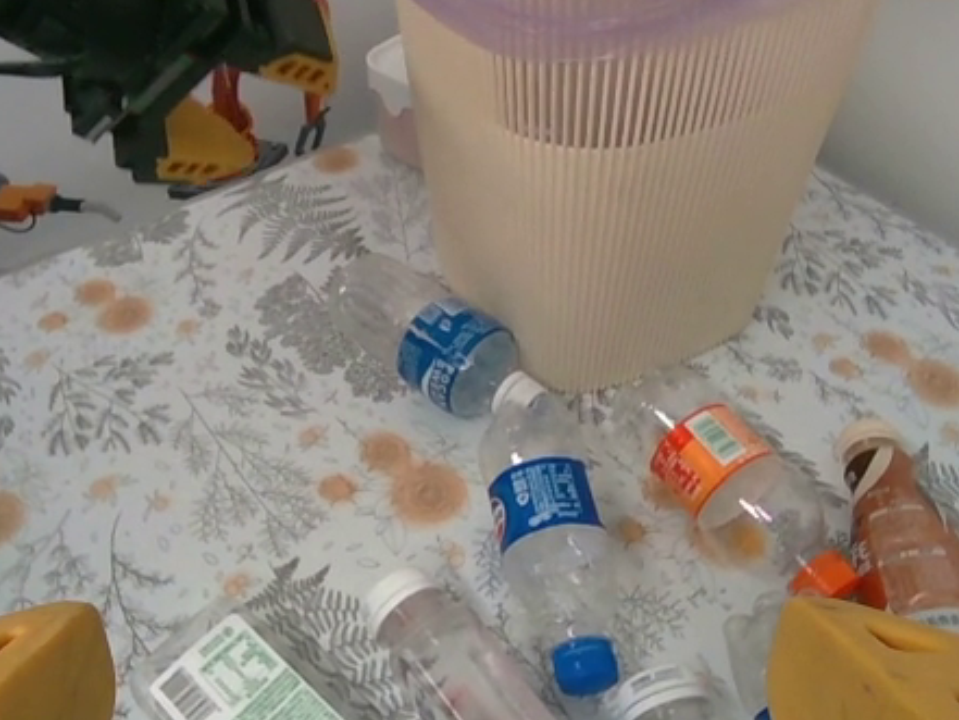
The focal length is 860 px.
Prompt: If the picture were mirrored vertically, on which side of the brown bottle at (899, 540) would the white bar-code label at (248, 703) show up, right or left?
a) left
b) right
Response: a

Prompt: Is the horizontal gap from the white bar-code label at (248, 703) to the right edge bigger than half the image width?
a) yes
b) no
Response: a

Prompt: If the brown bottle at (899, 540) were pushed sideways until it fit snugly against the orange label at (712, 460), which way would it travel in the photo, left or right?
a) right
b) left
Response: b

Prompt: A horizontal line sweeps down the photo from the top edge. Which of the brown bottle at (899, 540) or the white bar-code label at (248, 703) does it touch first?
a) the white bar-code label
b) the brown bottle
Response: b

